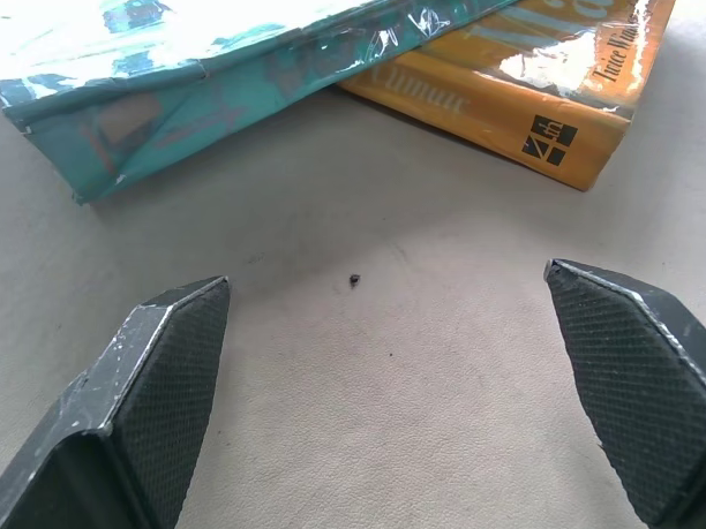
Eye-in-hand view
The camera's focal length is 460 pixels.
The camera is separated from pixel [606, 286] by 8.2 cm.
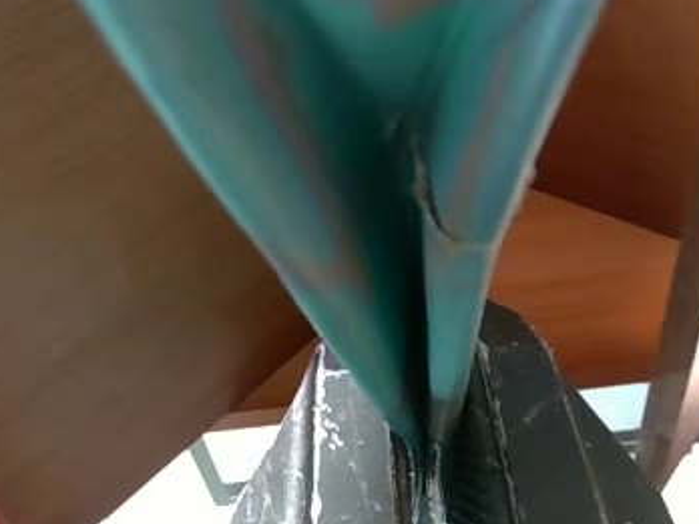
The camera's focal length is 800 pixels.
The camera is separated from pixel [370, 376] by 7.0 cm.
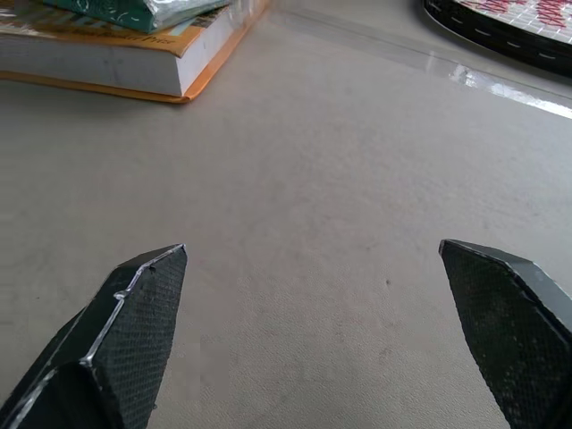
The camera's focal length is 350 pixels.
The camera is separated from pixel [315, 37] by 29.6 cm.
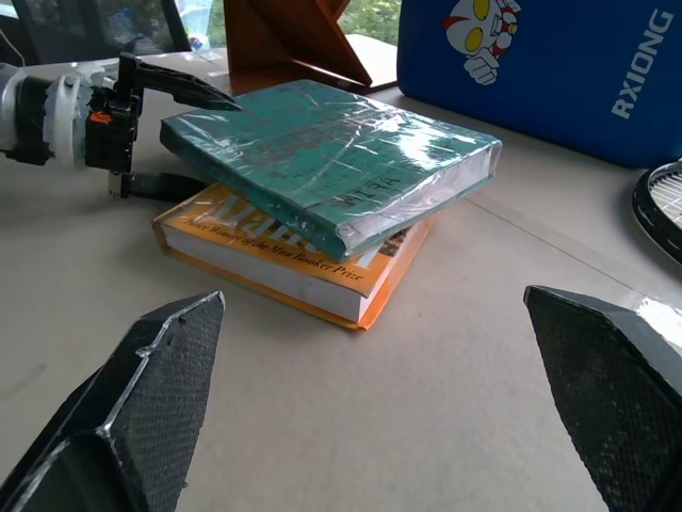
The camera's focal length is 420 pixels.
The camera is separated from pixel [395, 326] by 21.6 cm.
